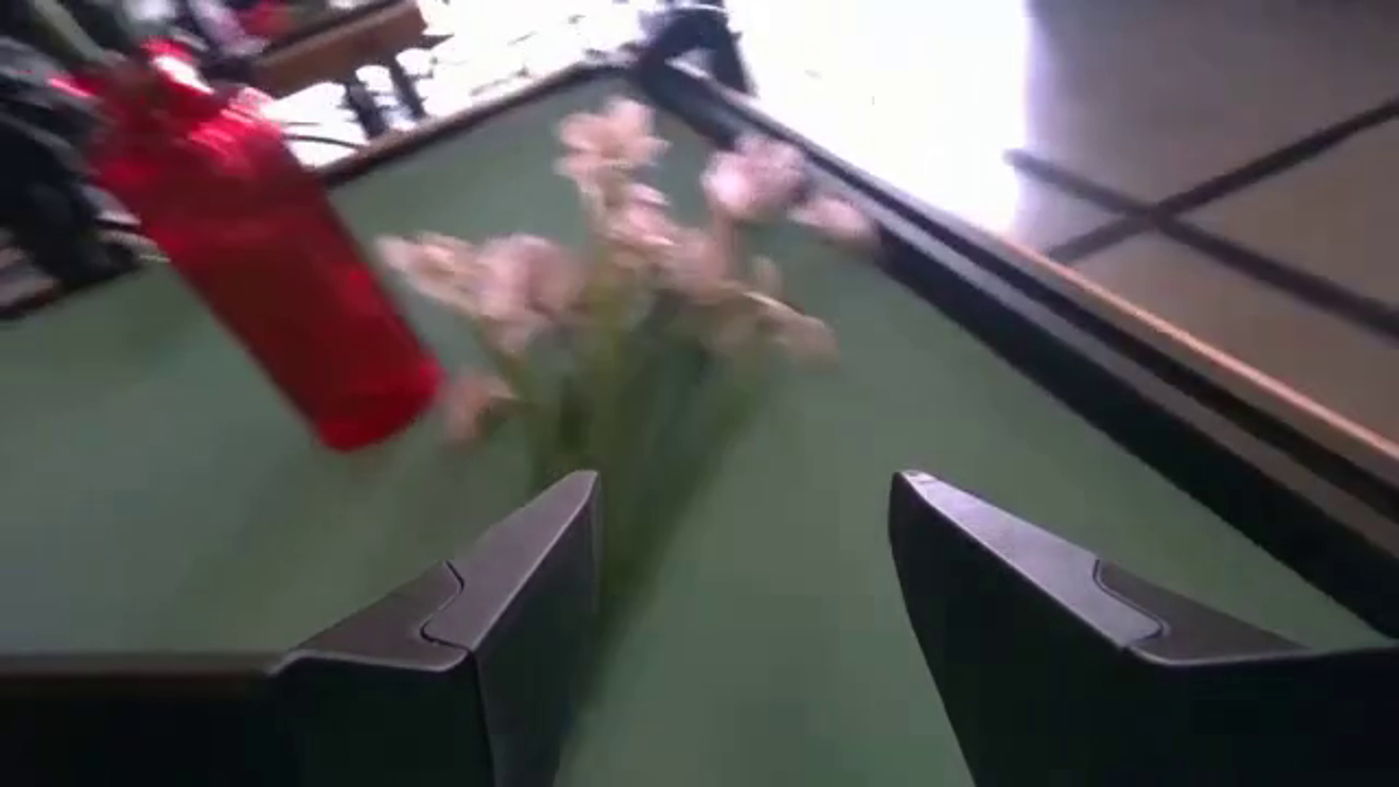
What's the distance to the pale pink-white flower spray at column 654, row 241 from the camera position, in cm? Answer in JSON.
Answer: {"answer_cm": 22.8}
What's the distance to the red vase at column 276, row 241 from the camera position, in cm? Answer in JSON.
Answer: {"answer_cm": 21.2}
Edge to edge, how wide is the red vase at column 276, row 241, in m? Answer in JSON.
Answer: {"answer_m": 0.049}
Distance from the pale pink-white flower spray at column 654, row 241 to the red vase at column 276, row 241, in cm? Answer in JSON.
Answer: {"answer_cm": 11.5}
